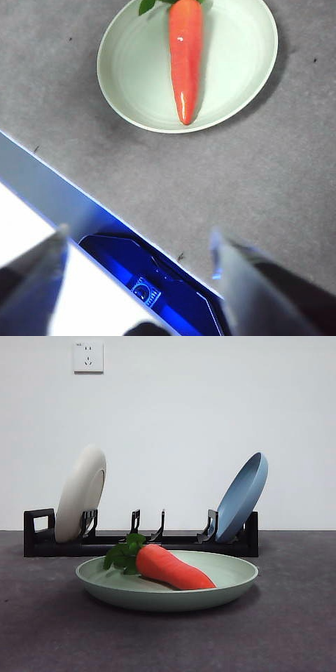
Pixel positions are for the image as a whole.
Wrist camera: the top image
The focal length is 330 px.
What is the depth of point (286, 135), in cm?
33.2
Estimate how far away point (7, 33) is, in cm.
47.4
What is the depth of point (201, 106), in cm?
36.4
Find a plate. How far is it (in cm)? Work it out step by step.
Position in the image: (231, 63)
Opposite edges: (97, 65), (273, 65)
Span in pixels = 273 - 97 = 176 px
Real span ≈ 19.3 cm
Depth = focal length * real span / span in pixels = 330 * 19.3 / 176 = 36.2 cm
